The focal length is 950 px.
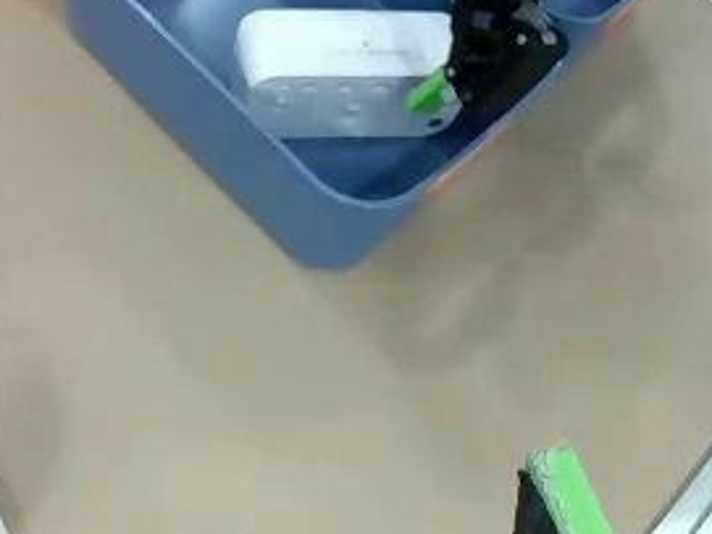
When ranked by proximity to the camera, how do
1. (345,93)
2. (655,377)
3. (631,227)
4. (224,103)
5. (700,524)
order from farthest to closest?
(700,524) > (631,227) > (655,377) > (345,93) > (224,103)

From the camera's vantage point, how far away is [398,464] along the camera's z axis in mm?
522

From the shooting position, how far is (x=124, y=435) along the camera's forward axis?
1.610ft

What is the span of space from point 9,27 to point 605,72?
428 millimetres

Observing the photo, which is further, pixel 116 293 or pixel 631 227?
pixel 631 227

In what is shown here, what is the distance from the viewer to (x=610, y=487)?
548mm

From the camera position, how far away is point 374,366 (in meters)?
0.54

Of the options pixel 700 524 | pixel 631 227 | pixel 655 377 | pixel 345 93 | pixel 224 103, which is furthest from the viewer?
pixel 700 524

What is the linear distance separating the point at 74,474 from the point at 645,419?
13.42 inches

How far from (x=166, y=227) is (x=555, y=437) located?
0.26 meters

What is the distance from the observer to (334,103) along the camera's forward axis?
21.55 inches

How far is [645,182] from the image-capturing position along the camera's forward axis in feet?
2.14

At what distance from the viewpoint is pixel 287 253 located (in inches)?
21.85

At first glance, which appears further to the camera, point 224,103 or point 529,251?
point 529,251

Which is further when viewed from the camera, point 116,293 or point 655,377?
point 655,377

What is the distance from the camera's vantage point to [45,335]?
1.645ft

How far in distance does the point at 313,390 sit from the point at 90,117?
0.22 metres

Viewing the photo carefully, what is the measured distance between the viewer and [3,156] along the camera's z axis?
539 millimetres

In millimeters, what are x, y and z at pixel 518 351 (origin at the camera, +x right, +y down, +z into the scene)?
(99, 51, 572)

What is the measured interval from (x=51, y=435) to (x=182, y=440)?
70 mm

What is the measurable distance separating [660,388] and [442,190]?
189 millimetres

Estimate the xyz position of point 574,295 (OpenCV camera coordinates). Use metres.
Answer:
(0.139, 0.019, 0.599)

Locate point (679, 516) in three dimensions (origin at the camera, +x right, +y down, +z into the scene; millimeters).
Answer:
(261, 199, 718)
